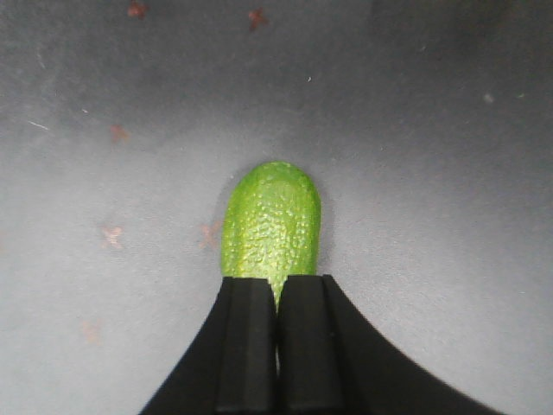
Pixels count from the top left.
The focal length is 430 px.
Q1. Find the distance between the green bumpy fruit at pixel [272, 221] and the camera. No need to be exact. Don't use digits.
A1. Nineteen centimetres.

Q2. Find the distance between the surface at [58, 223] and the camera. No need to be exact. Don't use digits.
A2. Twenty-three centimetres.

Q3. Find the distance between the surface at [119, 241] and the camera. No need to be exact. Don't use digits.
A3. Twenty-three centimetres.

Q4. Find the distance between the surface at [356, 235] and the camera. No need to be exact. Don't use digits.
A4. Twenty-three centimetres.

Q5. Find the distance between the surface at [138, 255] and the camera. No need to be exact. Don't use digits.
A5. Twenty-three centimetres.

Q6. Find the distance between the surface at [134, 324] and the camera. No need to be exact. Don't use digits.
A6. Twenty-two centimetres.

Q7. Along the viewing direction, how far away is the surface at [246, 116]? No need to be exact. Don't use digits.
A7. Twenty-four centimetres.

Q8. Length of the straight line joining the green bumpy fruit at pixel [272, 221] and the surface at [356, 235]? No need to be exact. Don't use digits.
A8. Six centimetres.

